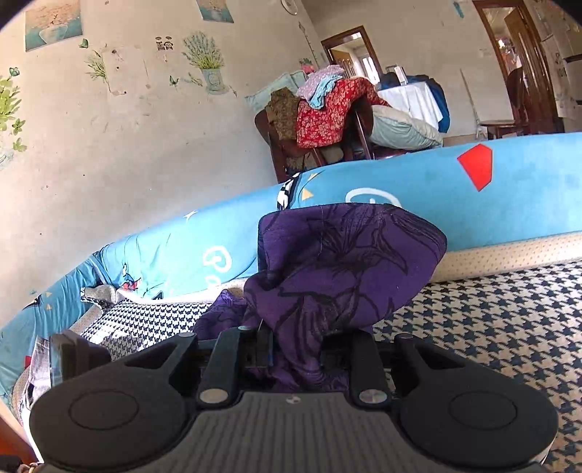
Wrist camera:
1. How far is the spot at (x=450, y=227) from where the picture was taken?
Around 333 mm
2. how much further is the spot at (x=358, y=62) than the spot at (x=210, y=200) from the cam
Around 2009 mm
3. How far does the camera sit from the spot at (x=252, y=97)?
Around 1318 mm
4. From where this photo was taken, how far away is the spot at (x=422, y=316)?
Around 296 mm
5. What depth would a depth sensor at the camera report for the spot at (x=198, y=294)?
Around 541 mm
6. For this image, determine the depth of the spot at (x=435, y=376).
Around 59 mm
